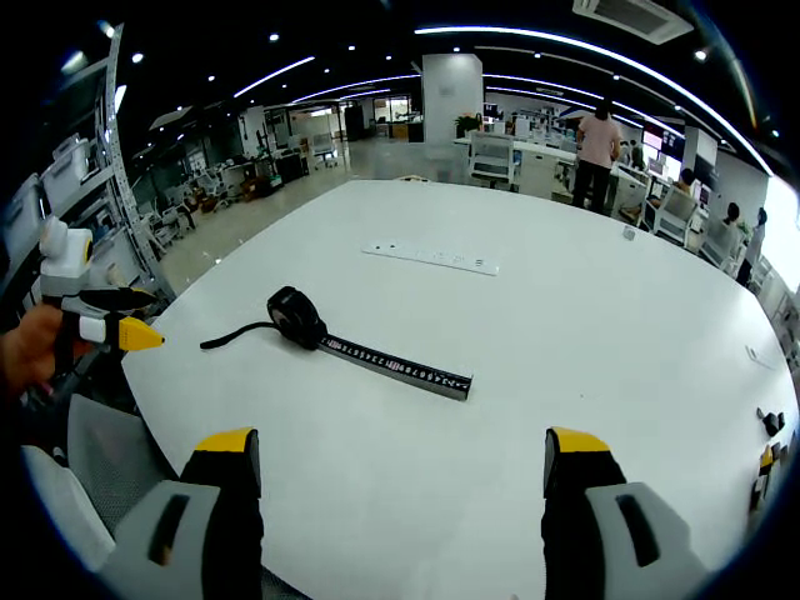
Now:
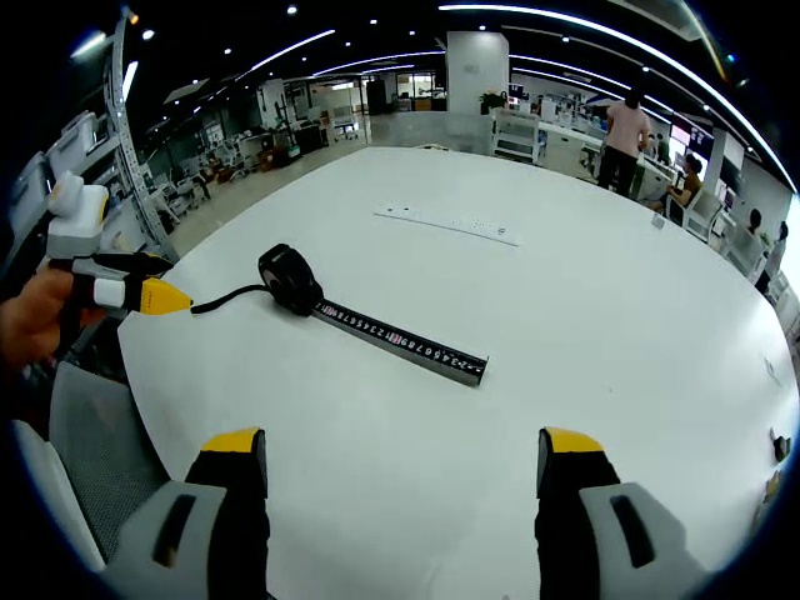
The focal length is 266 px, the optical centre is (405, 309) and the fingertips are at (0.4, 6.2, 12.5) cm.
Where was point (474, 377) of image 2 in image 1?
[462, 393]
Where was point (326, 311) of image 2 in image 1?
[331, 345]
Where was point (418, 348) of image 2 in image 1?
[413, 372]
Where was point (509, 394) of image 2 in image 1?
[495, 405]
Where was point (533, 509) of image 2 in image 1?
[539, 508]
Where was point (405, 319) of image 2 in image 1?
[399, 346]
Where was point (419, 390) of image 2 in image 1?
[413, 408]
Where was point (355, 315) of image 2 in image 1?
[357, 347]
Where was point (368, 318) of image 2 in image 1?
[369, 349]
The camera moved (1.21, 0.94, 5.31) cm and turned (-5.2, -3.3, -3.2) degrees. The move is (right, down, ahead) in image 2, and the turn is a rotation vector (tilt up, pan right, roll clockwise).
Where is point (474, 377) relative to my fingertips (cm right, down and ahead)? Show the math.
Match in image 1: (462, 393)
Lens distortion: small
With the camera's turn undone = (462, 393) rotated by (5.2, 3.3, 3.2) degrees = (473, 371)
Disparity in y = 371 - 377 = -6 px, too small to triangulate
Depth ≈ 24.7 cm
Right of the camera ≈ 6.8 cm
Down from the camera ≈ 6.6 cm
Offset = (right, down, depth) - fingertips = (6.8, 6.6, 24.7) - (0.4, 6.2, 12.5) = (6.4, 0.4, 12.2) cm
Between the fingers? no
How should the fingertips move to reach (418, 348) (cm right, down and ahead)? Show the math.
Match in image 1: (413, 372)
Lens distortion: small
With the camera's turn undone = (413, 372) rotated by (5.2, 3.3, 3.2) degrees = (425, 348)
Disparity in x = 425 - 418 = 7 px, too small to triangulate
Depth ≈ 27.5 cm
Right of the camera = (x - centre x) × depth / focal length = (418 - 405) × 27.5 / 266 = 1.3 cm
Down from the camera = (y - centre y) × depth / focal length = (348 - 309) × 27.5 / 266 = 4.0 cm
Offset = (right, down, depth) - fingertips = (1.3, 4.0, 27.5) - (0.4, 6.2, 12.5) = (0.9, -2.2, 15.0) cm
Between the fingers? no
